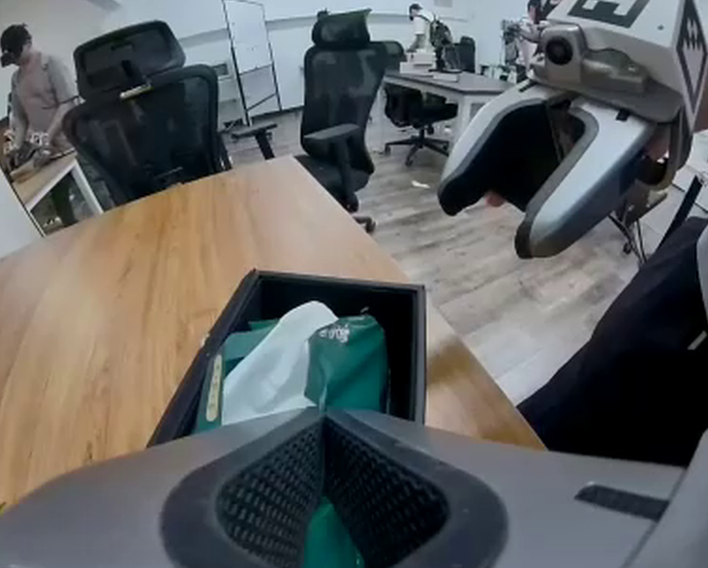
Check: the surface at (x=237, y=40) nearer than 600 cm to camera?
yes
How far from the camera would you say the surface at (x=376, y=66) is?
Roughly 99.7 cm from the viewpoint.
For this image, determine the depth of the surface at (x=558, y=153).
Depth: 16.9 cm.
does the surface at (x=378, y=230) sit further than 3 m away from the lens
no
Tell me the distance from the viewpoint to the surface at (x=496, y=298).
Around 129.9 cm.
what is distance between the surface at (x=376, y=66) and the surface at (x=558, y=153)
Close to 116.1 cm.
